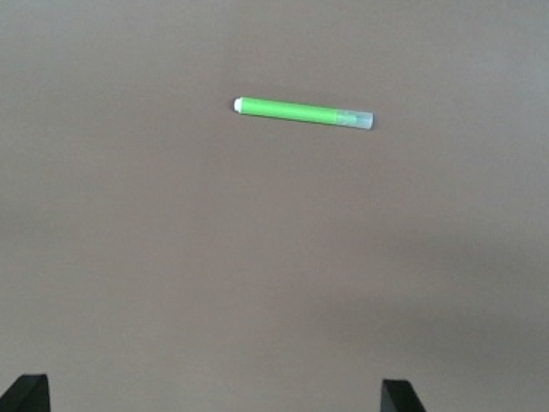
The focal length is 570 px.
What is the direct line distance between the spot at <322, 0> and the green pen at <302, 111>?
4.1 inches.
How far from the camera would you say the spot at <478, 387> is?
24.5 inches.
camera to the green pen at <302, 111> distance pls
21.3 inches.
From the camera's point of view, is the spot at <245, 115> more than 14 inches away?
Yep.
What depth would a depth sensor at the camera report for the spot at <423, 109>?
21.5 inches.
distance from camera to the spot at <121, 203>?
22.5 inches.
